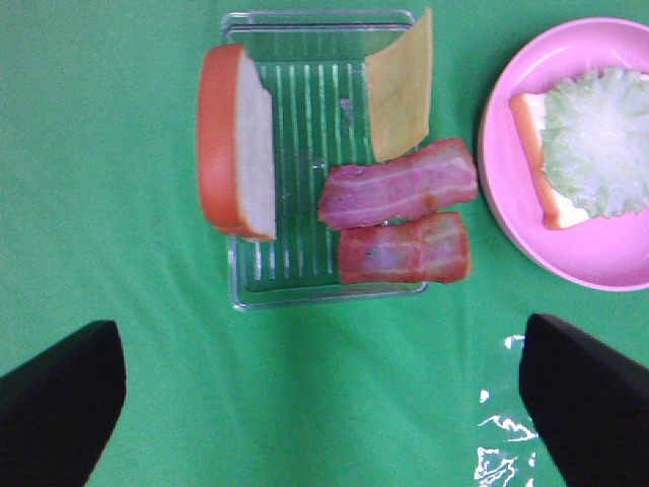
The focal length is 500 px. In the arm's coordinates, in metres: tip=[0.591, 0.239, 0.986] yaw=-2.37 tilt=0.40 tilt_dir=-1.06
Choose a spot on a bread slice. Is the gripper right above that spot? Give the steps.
Bread slice: pixel (235, 106)
Spot straight below the gripper: (278, 271)
Gap right in the picture ≈ -0.027 m
Gap up in the picture ≈ 0.091 m
Picture right, in the arm's axes = (cos(yaw), sin(yaw)) = (cos(-2.37), sin(-2.37)) = (-0.717, -0.697)
Picture up, in the arm's axes = (-sin(yaw), cos(yaw)) = (0.697, -0.717)
Move = gap right · picture right + gap up · picture up = -0.027 · (-0.717, -0.697) + 0.091 · (0.697, -0.717) = (0.083, -0.046) m
New position = tip + move = (0.591, 0.239) + (0.083, -0.046) = (0.674, 0.193) m
Distance to move = √(0.083² + (-0.046)²) = 0.095 m
Lined up (within 0.02 m)? 0.095 ≥ 0.02, so no
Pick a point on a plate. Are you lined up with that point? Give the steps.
Plate: pixel (598, 254)
Spot straight below the gripper: (278, 271)
Gap right in the picture ≈ 0.251 m
Gap up in the picture ≈ 0.017 m
Picture right, in the arm's axes = (cos(yaw), sin(yaw)) = (cos(-2.37), sin(-2.37)) = (-0.717, -0.697)
Picture up, in the arm's axes = (-sin(yaw), cos(yaw)) = (0.697, -0.717)
Move = gap right · picture right + gap up · picture up = 0.251 · (-0.717, -0.697) + 0.017 · (0.697, -0.717) = (-0.168, -0.187) m
New position = tip + move = (0.591, 0.239) + (-0.168, -0.187) = (0.423, 0.052) m
Distance to move = √((-0.168)² + (-0.187)²) = 0.251 m
Lined up (within 0.02 m)? 0.251 ≥ 0.02, so no
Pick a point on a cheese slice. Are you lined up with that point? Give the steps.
Cheese slice: pixel (400, 70)
Spot straight below the gripper: (278, 271)
Gap right in the picture ≈ 0.082 m
Gap up in the picture ≈ 0.145 m
Picture right, in the arm's axes = (cos(yaw), sin(yaw)) = (cos(-2.37), sin(-2.37)) = (-0.717, -0.697)
Picture up, in the arm's axes = (-sin(yaw), cos(yaw)) = (0.697, -0.717)
Move = gap right · picture right + gap up · picture up = 0.082 · (-0.717, -0.697) + 0.145 · (0.697, -0.717) = (0.042, -0.161) m
New position = tip + move = (0.591, 0.239) + (0.042, -0.161) = (0.633, 0.078) m
Distance to move = √(0.042² + (-0.161)²) = 0.166 m
Lined up (within 0.02 m)? 0.166 ≥ 0.02, so no
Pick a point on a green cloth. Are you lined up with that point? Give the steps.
Green cloth: pixel (390, 391)
Spot straight below the gripper: (278, 271)
Gap right in the picture ≈ 0.086 m
Gap up in the picture ≈ -0.088 m
Picture right, in the arm's axes = (cos(yaw), sin(yaw)) = (cos(-2.37), sin(-2.37)) = (-0.717, -0.697)
Picture up, in the arm's axes = (-sin(yaw), cos(yaw)) = (0.697, -0.717)
Move = gap right · picture right + gap up · picture up = 0.086 · (-0.717, -0.697) + (-0.088) · (0.697, -0.717) = (-0.123, 0.003) m
New position = tip + move = (0.591, 0.239) + (-0.123, 0.003) = (0.468, 0.242) m
Distance to move = √((-0.123)² + 0.003²) = 0.123 m
Lined up (within 0.02 m)? 0.123 ≥ 0.02, so no
